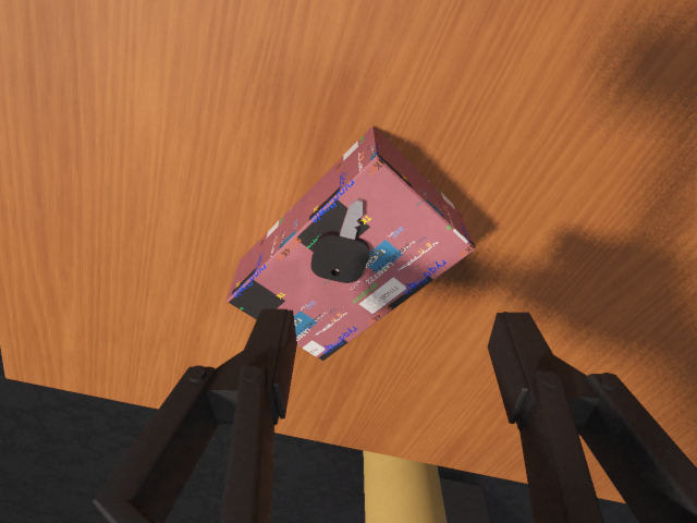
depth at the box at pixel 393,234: 7.4 in.
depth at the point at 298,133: 7.8 in.
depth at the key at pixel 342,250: 7.4 in.
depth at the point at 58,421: 55.0 in.
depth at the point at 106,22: 6.7 in.
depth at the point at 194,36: 6.8 in.
